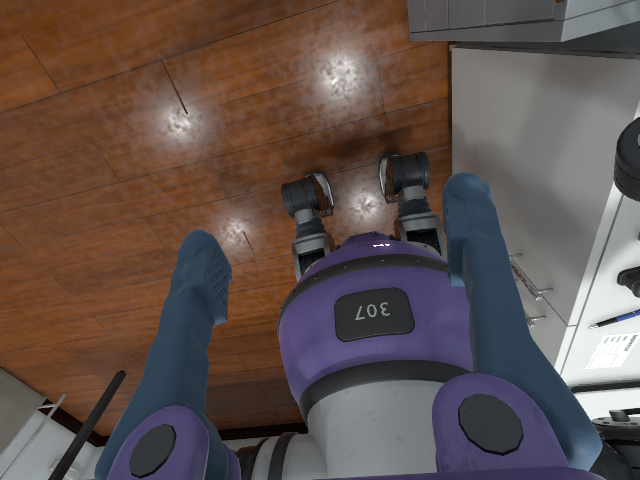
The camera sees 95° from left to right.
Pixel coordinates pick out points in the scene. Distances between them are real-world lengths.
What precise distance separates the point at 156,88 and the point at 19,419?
2857 millimetres

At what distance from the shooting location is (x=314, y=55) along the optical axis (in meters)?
1.038

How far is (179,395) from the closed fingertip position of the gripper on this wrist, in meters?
0.085

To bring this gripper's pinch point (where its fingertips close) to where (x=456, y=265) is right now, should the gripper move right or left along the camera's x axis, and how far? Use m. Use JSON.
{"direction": "right", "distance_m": 0.042}

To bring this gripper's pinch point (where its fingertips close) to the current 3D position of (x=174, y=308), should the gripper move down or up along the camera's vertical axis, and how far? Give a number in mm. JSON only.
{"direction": "down", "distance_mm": 29}

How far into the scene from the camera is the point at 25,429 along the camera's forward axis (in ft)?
7.634

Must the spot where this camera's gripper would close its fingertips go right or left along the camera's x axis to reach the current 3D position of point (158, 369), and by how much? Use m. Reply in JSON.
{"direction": "left", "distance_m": 0.047}

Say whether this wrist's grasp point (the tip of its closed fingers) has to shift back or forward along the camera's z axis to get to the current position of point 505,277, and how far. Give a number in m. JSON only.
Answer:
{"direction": "back", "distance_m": 0.059}

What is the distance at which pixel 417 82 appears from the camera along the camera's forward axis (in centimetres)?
107.5

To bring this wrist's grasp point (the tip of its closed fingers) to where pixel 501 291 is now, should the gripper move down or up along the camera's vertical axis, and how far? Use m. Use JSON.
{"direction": "down", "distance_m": 0.018}

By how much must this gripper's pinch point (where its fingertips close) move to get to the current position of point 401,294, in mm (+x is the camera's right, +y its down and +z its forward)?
(123, 90, 317)

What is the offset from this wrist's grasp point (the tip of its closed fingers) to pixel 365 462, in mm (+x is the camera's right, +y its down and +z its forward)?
(47, 249, 185)

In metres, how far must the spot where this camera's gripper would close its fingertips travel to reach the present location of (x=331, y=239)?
0.826

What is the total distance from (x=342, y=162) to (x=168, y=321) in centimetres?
122.0

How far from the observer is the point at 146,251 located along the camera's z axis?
156.0cm

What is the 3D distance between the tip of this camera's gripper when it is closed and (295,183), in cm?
85.2

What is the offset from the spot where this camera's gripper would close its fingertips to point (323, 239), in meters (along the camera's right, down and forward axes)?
(0.008, 0.004, 0.781)

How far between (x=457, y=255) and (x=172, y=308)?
0.097m

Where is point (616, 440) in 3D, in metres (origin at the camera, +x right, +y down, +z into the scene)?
(0.319, 0.216, 0.315)

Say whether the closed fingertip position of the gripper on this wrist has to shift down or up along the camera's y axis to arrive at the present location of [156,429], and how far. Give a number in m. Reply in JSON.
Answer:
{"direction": "down", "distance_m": 0.045}
